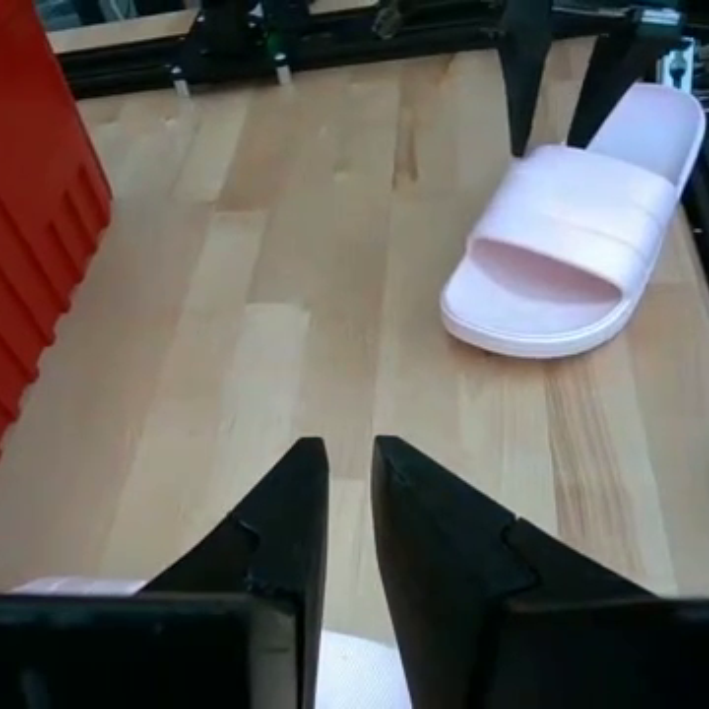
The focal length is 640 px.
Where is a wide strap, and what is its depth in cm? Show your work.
Location: (580, 207)
Opposite edges: (502, 184), (658, 240)
Apparent size = √((658 − 502)² + (240 − 184)²) = 166 px
Real size ≈ 9.0 cm
Depth = focal length × real size ÷ apparent size = 640 × 9.0 ÷ 166 = 34.7 cm
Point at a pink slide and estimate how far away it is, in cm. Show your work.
Location: (564, 245)
Opposite edges: (502, 183), (657, 255)
Apparent size = √((657 − 502)² + (255 − 183)²) = 171 px
Real size ≈ 9.3 cm
Depth = focal length × real size ÷ apparent size = 640 × 9.3 ÷ 171 = 34.8 cm
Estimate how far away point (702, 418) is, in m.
0.334
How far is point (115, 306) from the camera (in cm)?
48.8
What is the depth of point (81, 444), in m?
0.412
